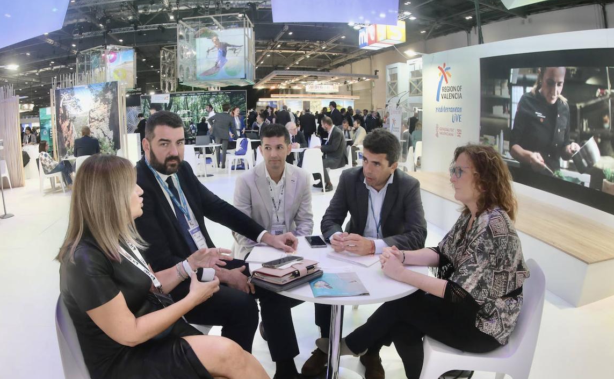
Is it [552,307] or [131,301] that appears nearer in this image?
[131,301]

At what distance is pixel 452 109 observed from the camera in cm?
637

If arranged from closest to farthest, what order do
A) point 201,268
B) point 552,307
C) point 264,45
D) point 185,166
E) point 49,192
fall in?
point 201,268 → point 185,166 → point 552,307 → point 49,192 → point 264,45

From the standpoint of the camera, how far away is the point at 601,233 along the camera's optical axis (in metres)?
3.61

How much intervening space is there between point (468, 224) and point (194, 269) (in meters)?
1.27

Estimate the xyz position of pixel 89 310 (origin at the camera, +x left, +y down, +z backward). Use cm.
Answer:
(67, 37, -128)

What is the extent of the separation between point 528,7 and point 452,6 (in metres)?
2.29

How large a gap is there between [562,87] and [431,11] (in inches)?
438

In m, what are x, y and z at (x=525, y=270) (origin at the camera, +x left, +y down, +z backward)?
(-0.87, 0.32, -1.68)

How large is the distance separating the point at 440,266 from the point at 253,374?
1.08 metres

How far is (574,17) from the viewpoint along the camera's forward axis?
1128cm

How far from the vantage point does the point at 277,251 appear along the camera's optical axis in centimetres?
213

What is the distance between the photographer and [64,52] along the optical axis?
1693cm

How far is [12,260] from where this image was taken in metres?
4.33

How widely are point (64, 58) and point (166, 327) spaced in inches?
785

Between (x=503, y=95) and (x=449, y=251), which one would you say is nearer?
(x=449, y=251)

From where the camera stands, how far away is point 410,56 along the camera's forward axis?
1973cm

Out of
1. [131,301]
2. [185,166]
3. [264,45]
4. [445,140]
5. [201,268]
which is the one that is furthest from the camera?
[264,45]

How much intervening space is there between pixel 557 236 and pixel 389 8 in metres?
2.36

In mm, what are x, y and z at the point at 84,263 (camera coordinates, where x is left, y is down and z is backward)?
(680, 225, -1271)

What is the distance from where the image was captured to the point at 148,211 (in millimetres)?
2067

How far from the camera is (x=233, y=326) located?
192 centimetres

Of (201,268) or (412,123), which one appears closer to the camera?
(201,268)
